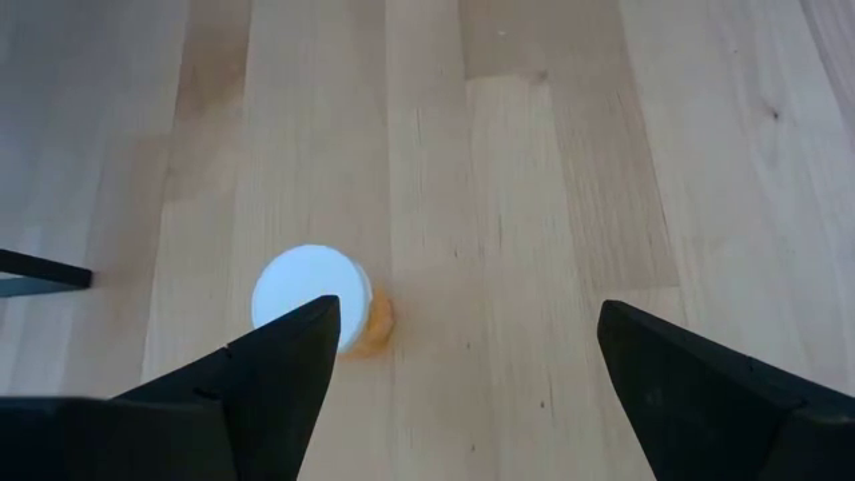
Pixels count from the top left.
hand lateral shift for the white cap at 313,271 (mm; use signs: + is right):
-56
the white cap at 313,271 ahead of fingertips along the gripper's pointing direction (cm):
5.6
